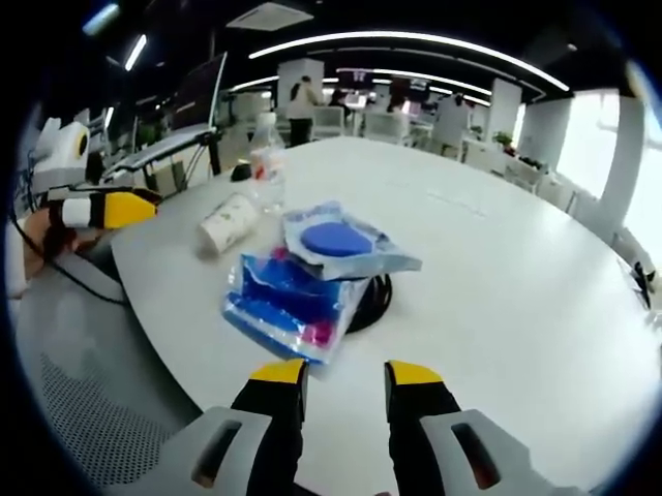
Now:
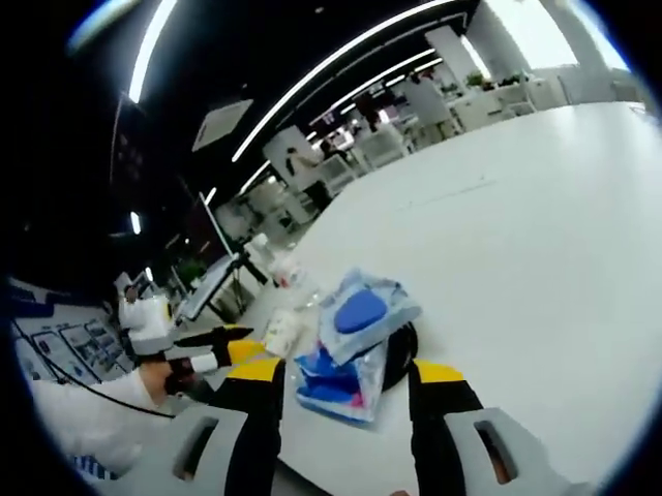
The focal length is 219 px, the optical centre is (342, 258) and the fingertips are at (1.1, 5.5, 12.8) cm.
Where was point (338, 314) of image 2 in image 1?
[307, 233]
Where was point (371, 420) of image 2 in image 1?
[327, 363]
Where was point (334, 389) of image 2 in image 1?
[280, 309]
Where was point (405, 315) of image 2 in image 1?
[405, 262]
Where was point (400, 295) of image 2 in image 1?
[390, 244]
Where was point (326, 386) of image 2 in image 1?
[270, 303]
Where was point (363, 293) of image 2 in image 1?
[340, 226]
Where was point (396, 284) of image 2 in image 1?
[381, 235]
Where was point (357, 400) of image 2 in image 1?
[314, 334]
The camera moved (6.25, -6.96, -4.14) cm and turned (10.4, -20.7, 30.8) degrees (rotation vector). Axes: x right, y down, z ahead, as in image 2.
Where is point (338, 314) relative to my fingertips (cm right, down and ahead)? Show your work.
Match in image 1: (307, 233)
Lens distortion: small
Without the rotation = (307, 233) rotated by (-10.4, 20.7, -30.8) degrees = (386, 272)
Shift in x = 386 − 338 = 48 px
Pixels from centre = 386 − 342 = 44 px
Depth = (focal length × move right − pixels from centre × move ahead) / shift = (219 × 6.25 − 44 × (-4.14)) / 48 = (1368.75 − (-182.16)) / 48 = 1550.91 / 48 = 32.3 cm
Right of the camera ≈ -0.5 cm
Down from the camera ≈ 8.5 cm
Offset = (right, down, depth) − fingertips = (-0.5, 8.5, 32.3) − (1.1, 5.5, 12.8) = (-1.6, 3.0, 19.5) cm
If I closed now, would that point be between the fingertips? no
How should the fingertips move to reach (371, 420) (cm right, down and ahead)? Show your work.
Match in image 1: (327, 363)
Lens distortion: noticeable, but triangulation still works here
Without the rotation = (327, 363) rotated by (-10.4, 20.7, -30.8) degrees = (490, 397)
Shift in x = 490 − 371 = 119 px
Pixels from centre = 490 − 342 = 148 px
Depth = (focal length × move right − pixels from centre × move ahead) / shift = (219 × 6.25 − 148 × (-4.14)) / 119 = (1368.75 − (-612.72)) / 119 = 1981.47 / 119 = 16.7 cm
Right of the camera ≈ 2.8 cm
Down from the camera ≈ 15.6 cm
Offset = (right, down, depth) − fingertips = (2.8, 15.6, 16.7) − (1.1, 5.5, 12.8) = (1.7, 10.1, 3.9) cm
If I closed now, would that point be between the fingertips? no
